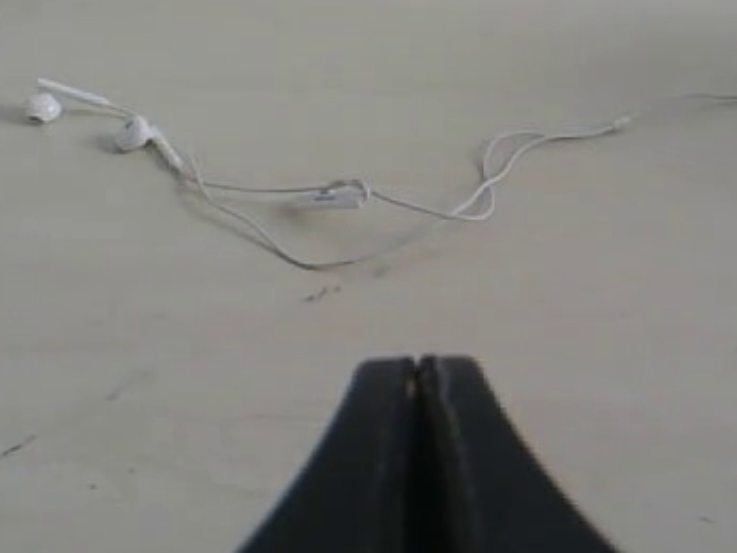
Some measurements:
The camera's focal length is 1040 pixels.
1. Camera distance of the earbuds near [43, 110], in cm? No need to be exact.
It's about 46 centimetres away.
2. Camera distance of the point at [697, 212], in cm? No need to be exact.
It's about 42 centimetres away.
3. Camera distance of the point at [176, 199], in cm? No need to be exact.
It's about 42 centimetres away.
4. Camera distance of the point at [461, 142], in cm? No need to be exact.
It's about 46 centimetres away.
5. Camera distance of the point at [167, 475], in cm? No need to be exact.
It's about 32 centimetres away.
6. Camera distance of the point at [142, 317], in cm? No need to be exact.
It's about 37 centimetres away.
